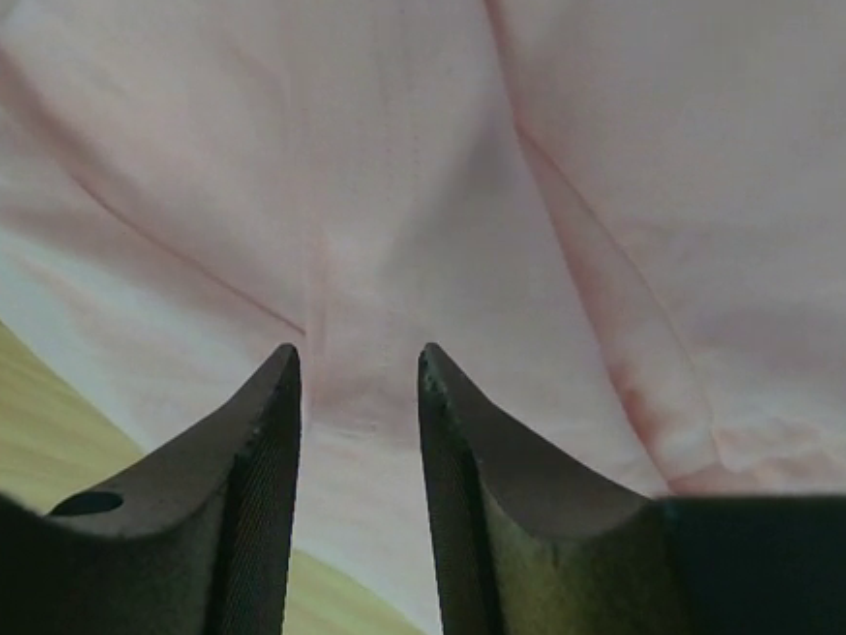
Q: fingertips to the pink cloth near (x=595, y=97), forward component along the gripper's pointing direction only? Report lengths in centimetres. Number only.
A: 6.0
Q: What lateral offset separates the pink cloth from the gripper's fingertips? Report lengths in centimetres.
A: 5.4 right
